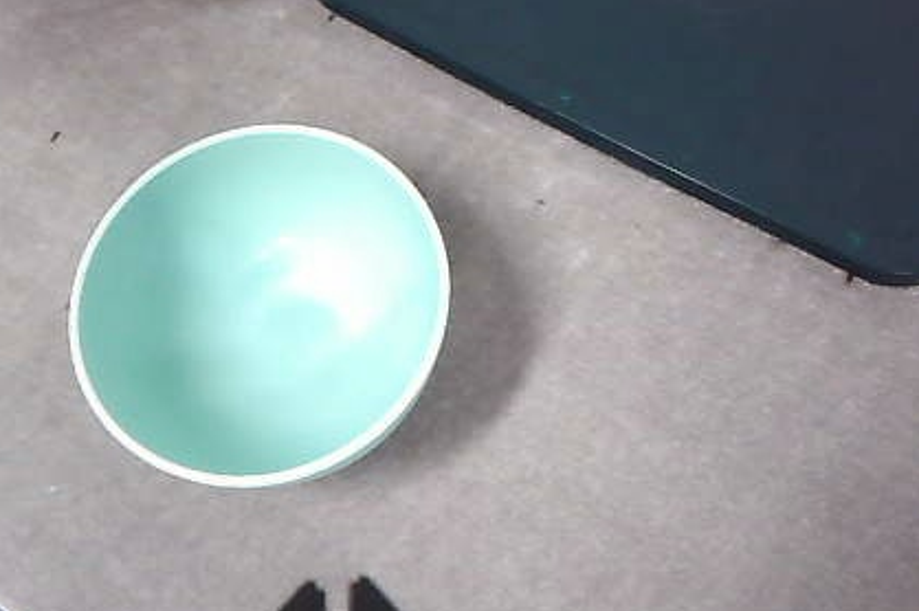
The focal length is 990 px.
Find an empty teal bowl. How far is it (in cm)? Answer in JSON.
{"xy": [260, 302], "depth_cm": 36.1}
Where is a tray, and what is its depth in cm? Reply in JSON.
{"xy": [691, 27], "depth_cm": 36.3}
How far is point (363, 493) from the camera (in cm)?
33.6
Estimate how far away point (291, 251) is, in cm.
35.9
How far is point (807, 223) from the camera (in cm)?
32.7
